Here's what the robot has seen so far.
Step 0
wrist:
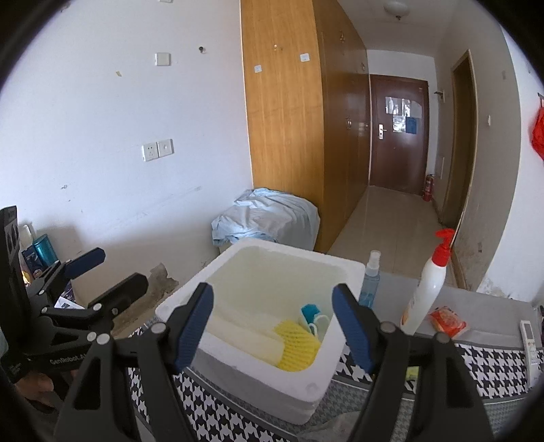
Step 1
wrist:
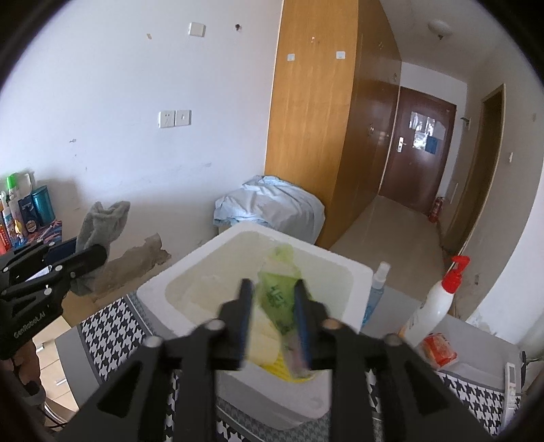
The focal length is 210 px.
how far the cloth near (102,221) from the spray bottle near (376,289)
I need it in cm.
35.3

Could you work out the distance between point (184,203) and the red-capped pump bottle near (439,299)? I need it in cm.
120.8

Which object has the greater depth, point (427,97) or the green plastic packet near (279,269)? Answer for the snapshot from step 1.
point (427,97)

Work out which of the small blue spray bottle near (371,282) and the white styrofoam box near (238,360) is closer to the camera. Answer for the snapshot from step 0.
white styrofoam box

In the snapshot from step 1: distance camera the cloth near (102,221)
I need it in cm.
12.4

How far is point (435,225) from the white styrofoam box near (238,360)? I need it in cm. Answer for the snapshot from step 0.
278.3

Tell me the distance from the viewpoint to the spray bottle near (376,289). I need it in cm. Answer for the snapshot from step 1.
28.9

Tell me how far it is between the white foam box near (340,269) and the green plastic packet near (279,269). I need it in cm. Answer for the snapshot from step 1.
11.9

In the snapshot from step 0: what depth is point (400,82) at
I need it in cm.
224.6

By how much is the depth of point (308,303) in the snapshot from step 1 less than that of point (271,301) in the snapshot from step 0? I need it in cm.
20.4

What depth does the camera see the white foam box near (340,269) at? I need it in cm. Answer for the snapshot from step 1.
21.6

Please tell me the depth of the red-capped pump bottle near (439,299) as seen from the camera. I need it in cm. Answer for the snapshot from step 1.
20.3

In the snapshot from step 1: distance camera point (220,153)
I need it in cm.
118.5

